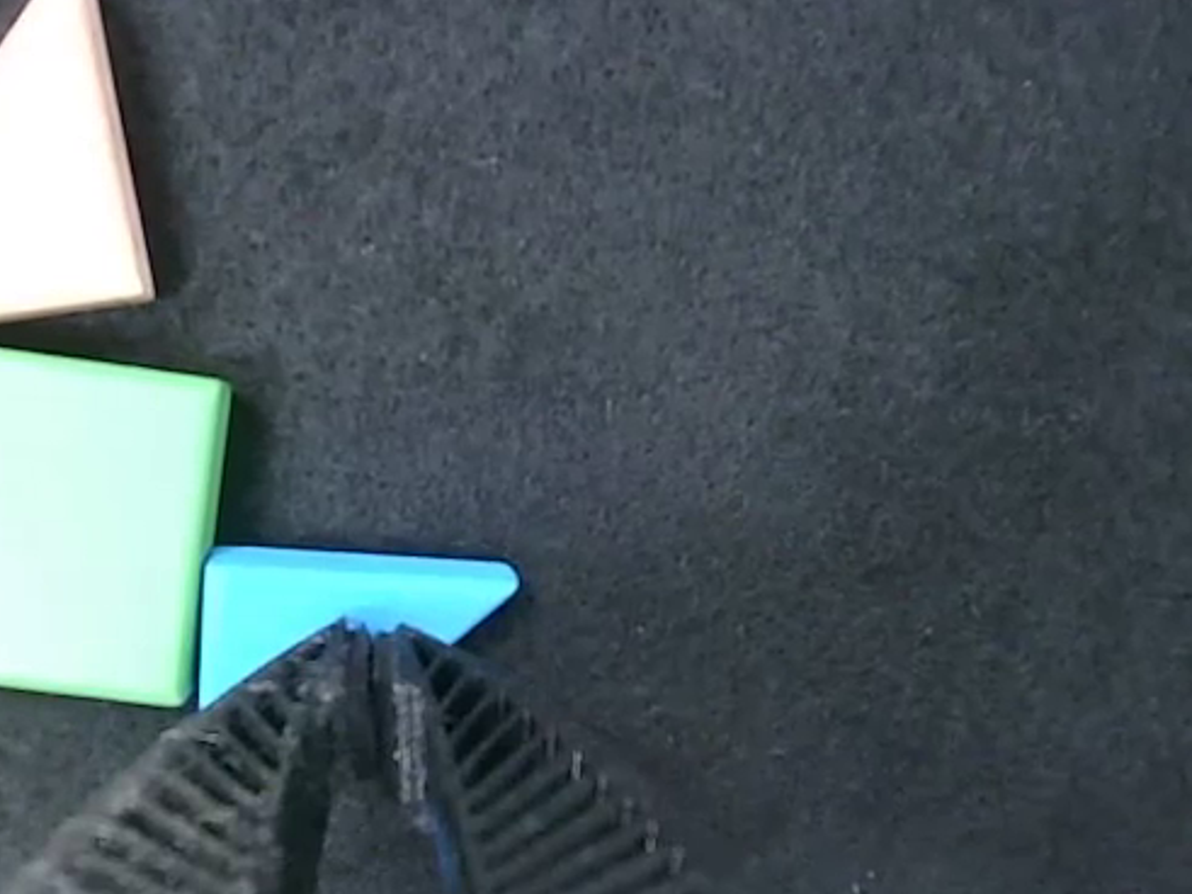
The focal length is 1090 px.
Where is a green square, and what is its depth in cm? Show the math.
Location: (37, 489)
Endpoints: (13, 686), (55, 358)
Apparent size = √((55 - 13)² + (686 - 358)²) = 331 px
Real size ≈ 3.6 cm
Distance = focal length · real size / apparent size = 1090 · 3.6 / 331 = 11.9 cm
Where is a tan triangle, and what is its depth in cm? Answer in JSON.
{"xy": [15, 222], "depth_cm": 11.8}
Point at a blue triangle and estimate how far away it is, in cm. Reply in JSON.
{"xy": [268, 598], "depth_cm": 12.2}
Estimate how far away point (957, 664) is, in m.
0.14
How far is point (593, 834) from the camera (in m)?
0.10
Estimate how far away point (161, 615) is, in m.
0.12
